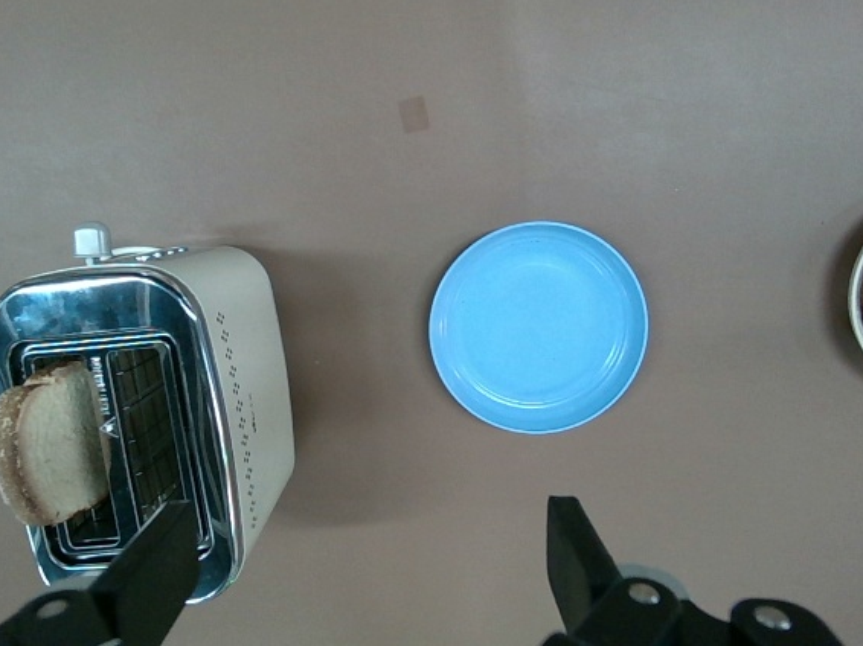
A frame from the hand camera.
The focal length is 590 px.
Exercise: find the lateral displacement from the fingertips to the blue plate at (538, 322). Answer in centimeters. 12.7 cm to the right
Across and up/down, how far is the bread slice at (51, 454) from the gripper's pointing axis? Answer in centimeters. 22.3 cm to the left, 6.4 cm down
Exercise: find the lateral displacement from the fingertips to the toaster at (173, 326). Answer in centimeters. 14.7 cm to the left
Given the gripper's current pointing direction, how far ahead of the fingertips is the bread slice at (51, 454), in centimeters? 20.7 cm
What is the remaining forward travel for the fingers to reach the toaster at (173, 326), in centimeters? 22.2 cm
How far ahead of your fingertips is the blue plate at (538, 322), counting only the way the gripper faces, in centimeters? 38.9 cm
